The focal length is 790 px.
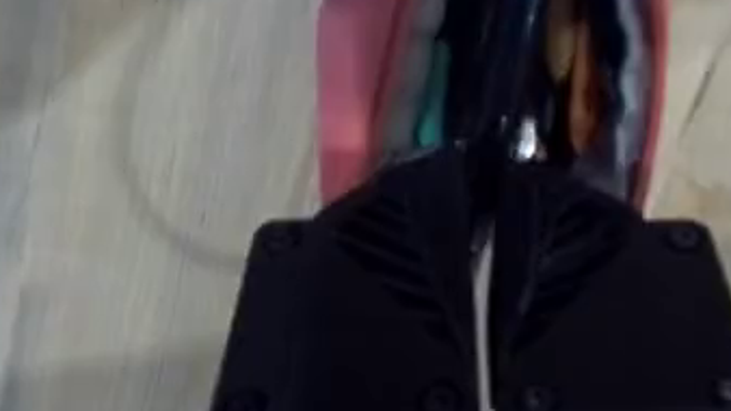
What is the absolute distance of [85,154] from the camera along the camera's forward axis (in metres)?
0.314

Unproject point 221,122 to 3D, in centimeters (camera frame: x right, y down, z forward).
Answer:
(-5.3, -3.1, 30.3)

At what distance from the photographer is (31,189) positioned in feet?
1.054

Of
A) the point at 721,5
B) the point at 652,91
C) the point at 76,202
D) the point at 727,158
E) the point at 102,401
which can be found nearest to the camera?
the point at 652,91

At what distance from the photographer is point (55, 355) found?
0.349 meters

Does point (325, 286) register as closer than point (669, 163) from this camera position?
Yes

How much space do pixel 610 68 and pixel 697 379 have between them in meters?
0.112

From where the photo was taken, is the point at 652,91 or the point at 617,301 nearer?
the point at 617,301

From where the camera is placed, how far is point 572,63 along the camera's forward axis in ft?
0.685

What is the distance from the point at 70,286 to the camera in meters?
0.336

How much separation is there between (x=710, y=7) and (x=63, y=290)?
272 mm

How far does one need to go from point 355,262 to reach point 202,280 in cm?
19.8

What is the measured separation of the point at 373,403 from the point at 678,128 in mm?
213

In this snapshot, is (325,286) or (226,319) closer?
(325,286)

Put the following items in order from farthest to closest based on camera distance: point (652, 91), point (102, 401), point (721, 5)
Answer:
point (102, 401) > point (721, 5) > point (652, 91)

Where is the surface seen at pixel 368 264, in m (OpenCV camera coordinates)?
(0.001, 0.010, 0.142)

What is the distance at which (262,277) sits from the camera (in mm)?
142

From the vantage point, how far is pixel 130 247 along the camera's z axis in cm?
32.7

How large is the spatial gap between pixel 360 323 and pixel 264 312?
0.016 m

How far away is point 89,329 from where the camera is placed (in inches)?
13.50

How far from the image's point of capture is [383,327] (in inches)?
5.01

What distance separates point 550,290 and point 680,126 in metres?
0.182

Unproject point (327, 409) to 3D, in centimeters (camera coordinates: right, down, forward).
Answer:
(-0.5, 2.8, 11.6)
